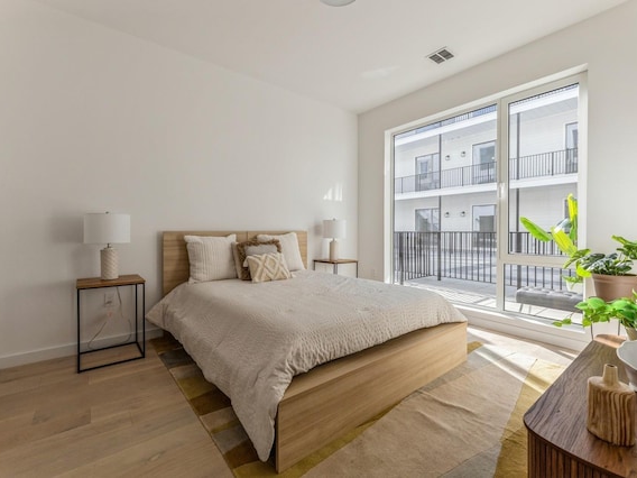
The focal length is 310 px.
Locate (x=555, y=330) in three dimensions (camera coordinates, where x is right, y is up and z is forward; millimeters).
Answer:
(2182, -841, 2852)

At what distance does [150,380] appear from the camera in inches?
85.4

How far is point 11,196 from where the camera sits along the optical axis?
2.34m

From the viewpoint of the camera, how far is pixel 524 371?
7.57 feet

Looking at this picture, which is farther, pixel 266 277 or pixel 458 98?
pixel 458 98

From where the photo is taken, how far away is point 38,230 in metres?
2.44

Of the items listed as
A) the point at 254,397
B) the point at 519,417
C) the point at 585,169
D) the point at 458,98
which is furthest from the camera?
the point at 458,98

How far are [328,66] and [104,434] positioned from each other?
3.55m

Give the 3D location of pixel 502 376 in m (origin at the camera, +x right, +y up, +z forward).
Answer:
(1.33, -0.99, 2.24)

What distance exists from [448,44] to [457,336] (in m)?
2.65

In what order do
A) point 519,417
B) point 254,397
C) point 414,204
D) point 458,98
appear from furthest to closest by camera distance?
point 414,204
point 458,98
point 519,417
point 254,397

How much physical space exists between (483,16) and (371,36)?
92cm

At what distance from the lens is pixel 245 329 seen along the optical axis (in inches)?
69.8

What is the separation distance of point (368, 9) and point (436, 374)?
2829 mm

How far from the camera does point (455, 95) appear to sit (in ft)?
11.6

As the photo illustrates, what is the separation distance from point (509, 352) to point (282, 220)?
270 centimetres

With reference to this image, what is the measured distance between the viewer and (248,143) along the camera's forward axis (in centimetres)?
355

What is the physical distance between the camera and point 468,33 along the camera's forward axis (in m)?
2.78

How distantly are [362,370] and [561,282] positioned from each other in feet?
8.41

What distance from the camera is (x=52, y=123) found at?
2485 millimetres

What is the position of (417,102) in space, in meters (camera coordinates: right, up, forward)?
(1.26, 1.73, 3.93)

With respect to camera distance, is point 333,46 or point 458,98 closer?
point 333,46

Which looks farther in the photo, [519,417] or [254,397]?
[519,417]
